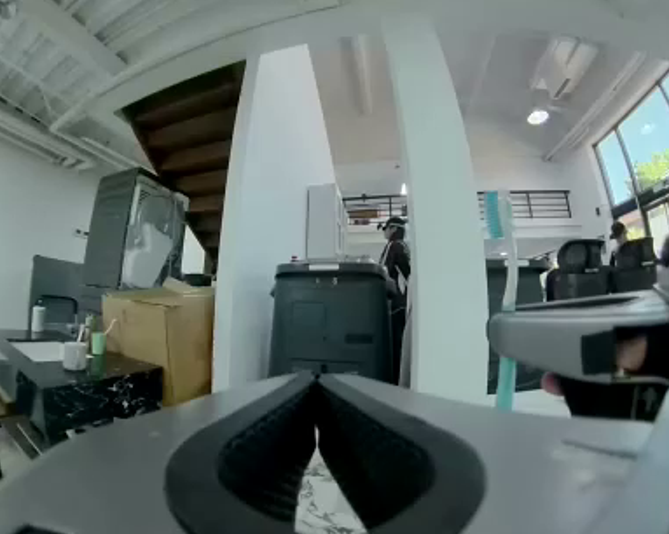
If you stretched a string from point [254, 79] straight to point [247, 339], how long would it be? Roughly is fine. About 148 cm
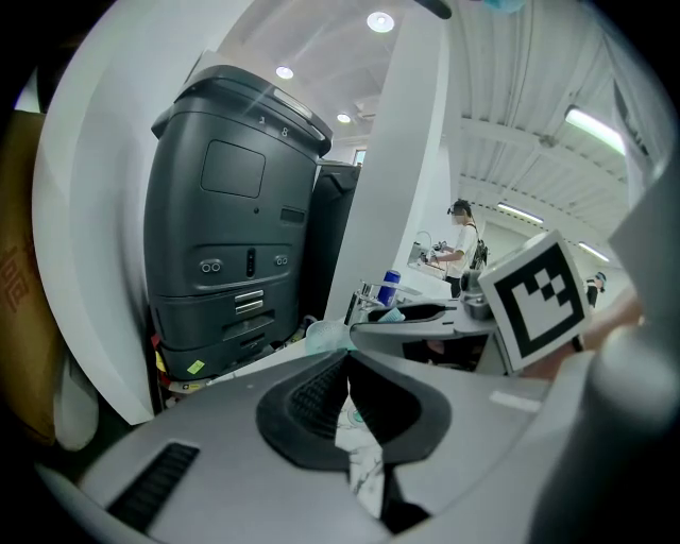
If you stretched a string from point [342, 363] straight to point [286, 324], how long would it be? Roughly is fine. About 67 cm
